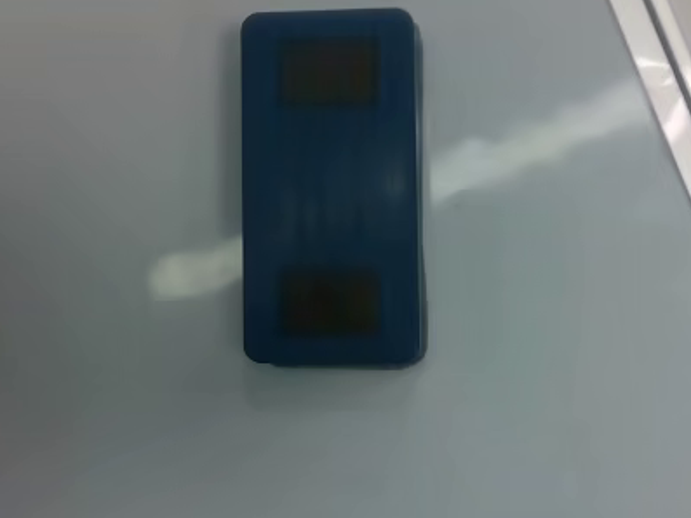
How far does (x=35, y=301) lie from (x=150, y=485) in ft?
0.238

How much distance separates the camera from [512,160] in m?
0.344

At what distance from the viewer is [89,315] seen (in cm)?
35.4

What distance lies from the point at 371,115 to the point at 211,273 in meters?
0.076

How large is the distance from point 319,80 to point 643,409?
0.143m

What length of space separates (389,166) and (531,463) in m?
0.103

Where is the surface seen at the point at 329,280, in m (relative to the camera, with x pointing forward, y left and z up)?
(0.321, 0.005, -0.007)

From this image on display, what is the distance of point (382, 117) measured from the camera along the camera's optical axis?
32.6 cm

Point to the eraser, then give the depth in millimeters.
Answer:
[331, 188], 325 millimeters

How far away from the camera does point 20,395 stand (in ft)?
1.154

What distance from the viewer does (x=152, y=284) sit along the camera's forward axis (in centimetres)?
35.3

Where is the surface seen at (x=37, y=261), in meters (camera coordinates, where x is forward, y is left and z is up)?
(0.359, 0.102, -0.001)

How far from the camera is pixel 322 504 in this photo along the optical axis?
33.4 cm

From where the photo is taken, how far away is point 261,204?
1.074ft

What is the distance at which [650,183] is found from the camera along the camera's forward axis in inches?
13.28
